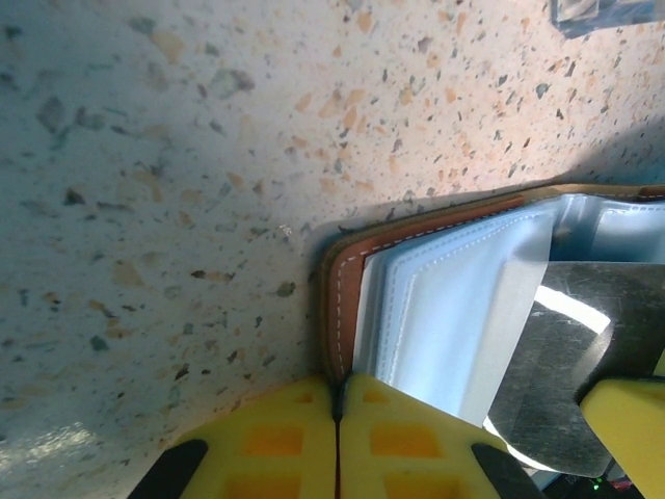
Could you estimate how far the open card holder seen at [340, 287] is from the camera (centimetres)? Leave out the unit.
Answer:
7.4
